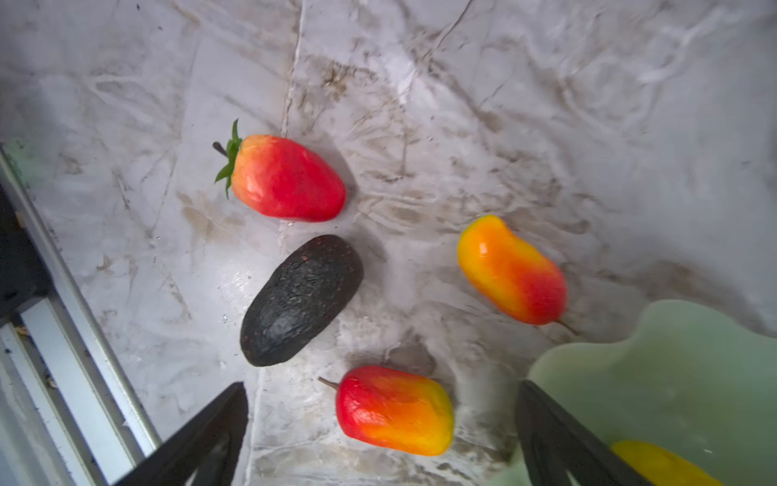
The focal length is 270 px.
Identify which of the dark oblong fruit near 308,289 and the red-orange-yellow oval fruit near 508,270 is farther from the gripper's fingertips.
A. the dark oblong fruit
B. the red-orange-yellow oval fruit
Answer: B
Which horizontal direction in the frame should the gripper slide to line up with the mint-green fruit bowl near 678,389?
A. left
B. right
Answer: B
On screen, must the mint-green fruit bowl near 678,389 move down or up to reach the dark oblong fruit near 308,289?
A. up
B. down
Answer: A
